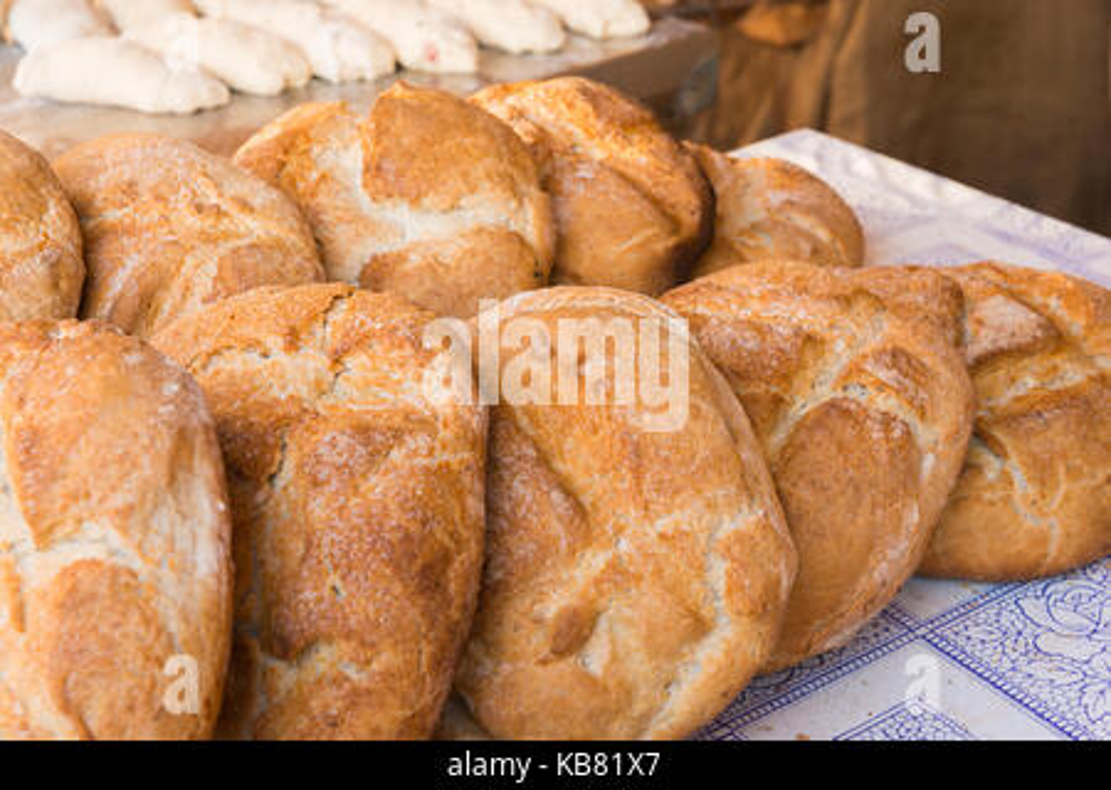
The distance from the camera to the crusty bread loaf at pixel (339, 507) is 0.849 m.
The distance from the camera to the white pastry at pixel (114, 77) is 1.733 m.
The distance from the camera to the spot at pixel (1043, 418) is 1.095 m.
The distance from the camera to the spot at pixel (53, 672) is 0.767 m.
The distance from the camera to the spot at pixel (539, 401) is 0.929 m.
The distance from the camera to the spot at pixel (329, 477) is 0.856 m.
